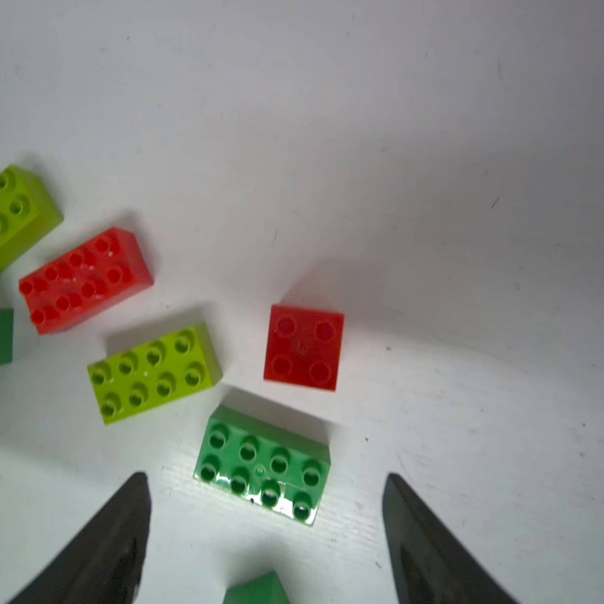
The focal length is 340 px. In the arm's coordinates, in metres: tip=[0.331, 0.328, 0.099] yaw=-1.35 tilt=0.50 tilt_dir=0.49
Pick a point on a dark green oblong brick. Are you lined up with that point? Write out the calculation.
Dark green oblong brick: pixel (260, 464)
Spot straight below the gripper: (285, 401)
Gap right in the picture ≈ -0.012 m
Gap up in the picture ≈ -0.024 m
Picture right, in the arm's axes = (cos(yaw), sin(yaw)) = (cos(-1.35), sin(-1.35)) = (0.219, -0.976)
Picture up, in the arm's axes = (-sin(yaw), cos(yaw)) = (0.976, 0.219)
Move = gap right * picture right + gap up * picture up = -0.012 * (0.219, -0.976) + (-0.024) * (0.976, 0.219) = (-0.026, 0.006) m
New position = tip + move = (0.331, 0.328) + (-0.026, 0.006) = (0.305, 0.334) m
Distance to move = sqrt((-0.026)^2 + 0.006^2) = 0.027 m
Lined up (within 0.02 m)? 0.027 >= 0.02, so no
